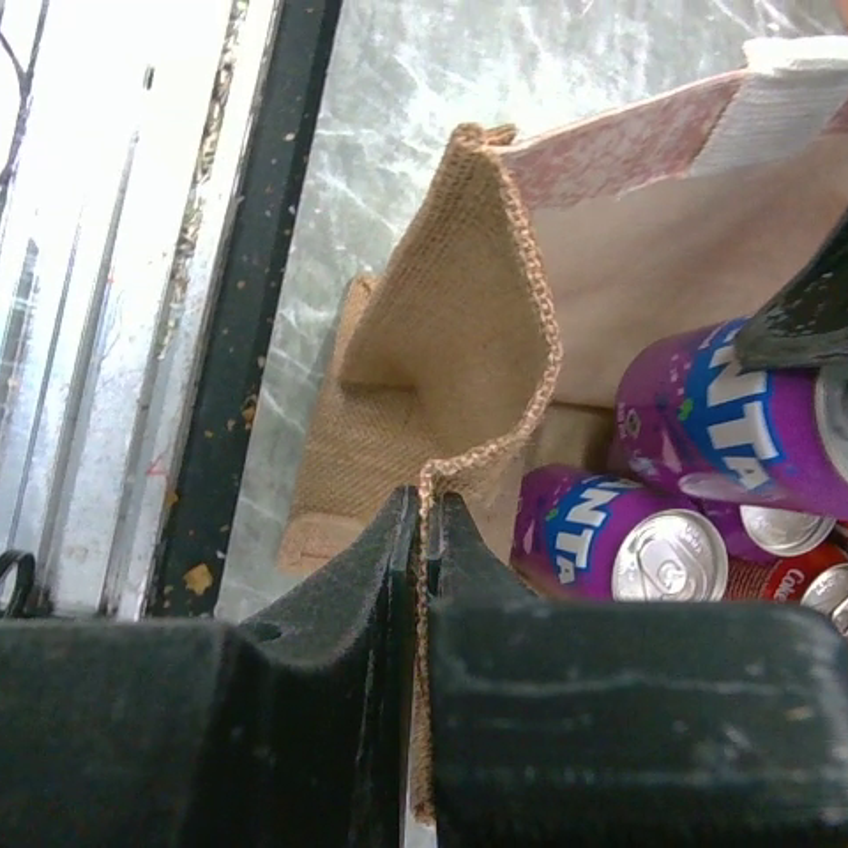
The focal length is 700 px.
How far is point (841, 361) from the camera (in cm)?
16.0
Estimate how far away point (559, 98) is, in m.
0.376
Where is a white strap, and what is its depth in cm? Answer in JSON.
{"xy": [799, 83], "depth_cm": 16.6}
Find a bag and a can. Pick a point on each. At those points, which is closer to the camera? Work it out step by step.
Bag: pixel (652, 219), depth ≈ 21.4 cm
Can: pixel (598, 537), depth ≈ 28.5 cm
Comparison: 21.4 < 28.5
Closer: bag
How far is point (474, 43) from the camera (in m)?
0.361
